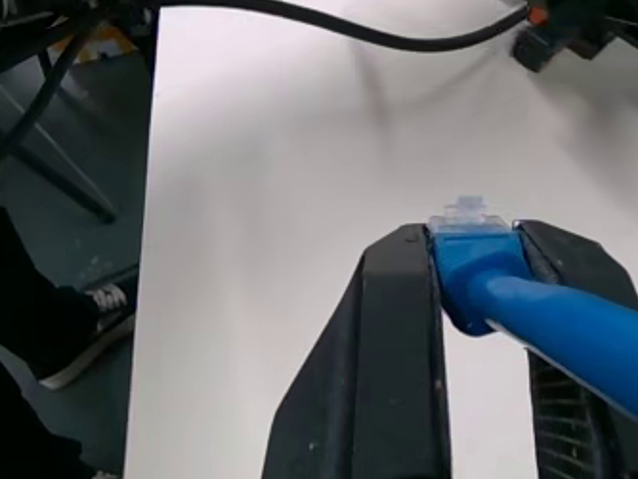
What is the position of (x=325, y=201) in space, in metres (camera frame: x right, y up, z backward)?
(0.003, 0.014, -0.284)

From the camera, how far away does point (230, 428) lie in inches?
9.15

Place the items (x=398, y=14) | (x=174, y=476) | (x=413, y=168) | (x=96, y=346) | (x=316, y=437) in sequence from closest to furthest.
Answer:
(x=316, y=437) < (x=174, y=476) < (x=413, y=168) < (x=398, y=14) < (x=96, y=346)

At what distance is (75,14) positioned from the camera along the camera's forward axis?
26.9 centimetres

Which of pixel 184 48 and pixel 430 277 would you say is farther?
pixel 184 48

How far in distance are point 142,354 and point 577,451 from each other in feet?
0.70

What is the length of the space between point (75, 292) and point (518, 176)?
1.12 metres

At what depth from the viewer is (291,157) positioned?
308 millimetres

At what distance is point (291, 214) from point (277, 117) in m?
0.06

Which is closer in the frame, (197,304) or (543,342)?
(543,342)

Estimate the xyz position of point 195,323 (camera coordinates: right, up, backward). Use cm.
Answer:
(-4.1, -2.8, -26.6)

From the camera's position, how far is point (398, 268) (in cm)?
8.0

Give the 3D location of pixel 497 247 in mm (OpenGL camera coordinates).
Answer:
(21, -1, -86)

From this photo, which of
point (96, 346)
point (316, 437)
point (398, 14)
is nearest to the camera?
point (316, 437)

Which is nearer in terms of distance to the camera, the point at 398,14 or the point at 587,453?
the point at 587,453

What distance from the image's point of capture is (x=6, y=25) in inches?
10.12

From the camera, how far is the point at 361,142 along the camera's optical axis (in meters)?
0.30

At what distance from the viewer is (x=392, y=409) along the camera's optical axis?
0.06 m

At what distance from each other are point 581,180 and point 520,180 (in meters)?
0.02

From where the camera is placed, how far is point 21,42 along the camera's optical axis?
26.6cm

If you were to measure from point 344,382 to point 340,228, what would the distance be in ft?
0.67

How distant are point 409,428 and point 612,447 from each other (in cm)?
1.7

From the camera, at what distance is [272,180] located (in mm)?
303
